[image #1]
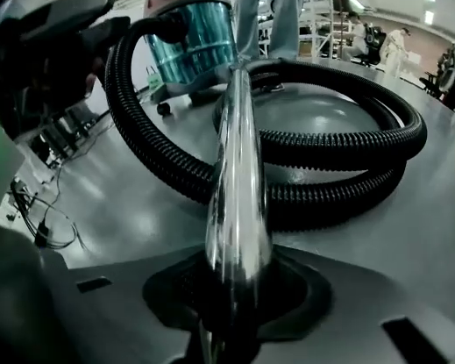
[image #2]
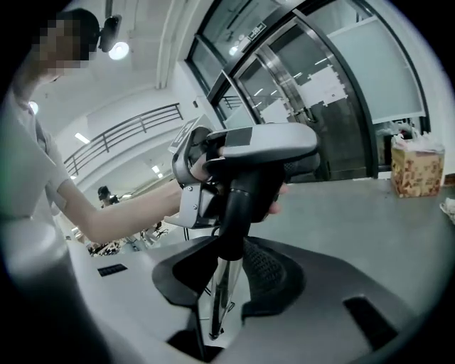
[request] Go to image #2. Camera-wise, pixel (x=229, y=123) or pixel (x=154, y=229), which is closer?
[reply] pixel (x=229, y=123)
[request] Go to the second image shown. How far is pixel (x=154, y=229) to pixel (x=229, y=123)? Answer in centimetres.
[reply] ~425.2 cm
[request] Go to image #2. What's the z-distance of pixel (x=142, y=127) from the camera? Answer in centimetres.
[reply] ~259.1 cm
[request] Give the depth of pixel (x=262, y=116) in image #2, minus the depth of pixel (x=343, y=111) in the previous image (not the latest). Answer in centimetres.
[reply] 158.3 cm
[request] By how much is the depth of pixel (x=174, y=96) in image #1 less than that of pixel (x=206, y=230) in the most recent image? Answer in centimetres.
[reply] 161.2 cm
